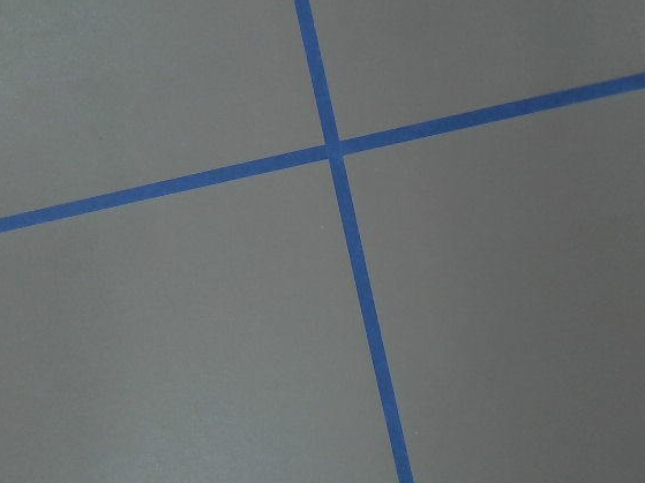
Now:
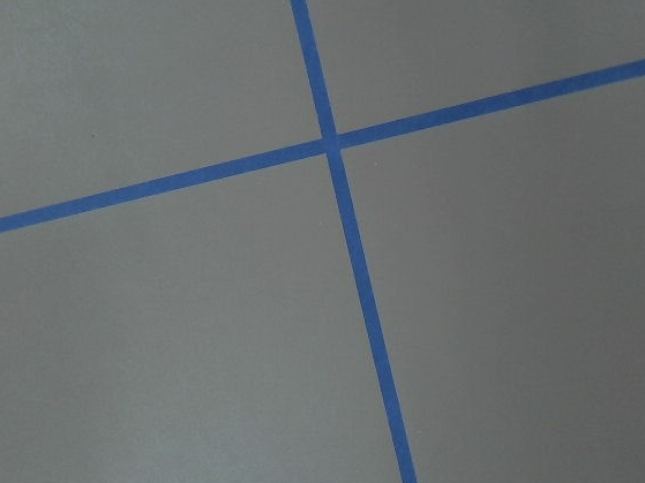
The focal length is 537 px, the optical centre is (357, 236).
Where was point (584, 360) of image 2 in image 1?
[578, 365]
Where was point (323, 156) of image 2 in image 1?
[326, 161]
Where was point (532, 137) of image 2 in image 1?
[531, 147]
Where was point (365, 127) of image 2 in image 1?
[367, 134]
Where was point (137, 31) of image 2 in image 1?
[147, 36]
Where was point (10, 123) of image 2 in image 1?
[21, 124]
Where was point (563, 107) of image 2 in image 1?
[562, 118]
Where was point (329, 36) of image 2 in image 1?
[334, 44]
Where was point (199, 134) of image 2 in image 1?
[205, 138]
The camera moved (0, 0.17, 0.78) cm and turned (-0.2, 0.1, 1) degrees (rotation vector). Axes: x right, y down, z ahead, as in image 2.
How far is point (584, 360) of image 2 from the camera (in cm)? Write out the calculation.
In image 1: (578, 365)
Lens distortion: small
With the camera's turn undone = (578, 365) rotated by (0.2, -0.1, -1) degrees = (579, 359)
Parallax in x = 579 - 584 = -5 px, too small to triangulate
Depth ≈ 35.0 cm
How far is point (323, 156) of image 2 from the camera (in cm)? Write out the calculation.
In image 1: (326, 161)
Lens distortion: small
With the camera's turn undone = (326, 161) rotated by (0.2, -0.1, -1) degrees = (324, 160)
Parallax in y = 160 - 156 = 4 px, too small to triangulate
Depth ≈ 35.4 cm
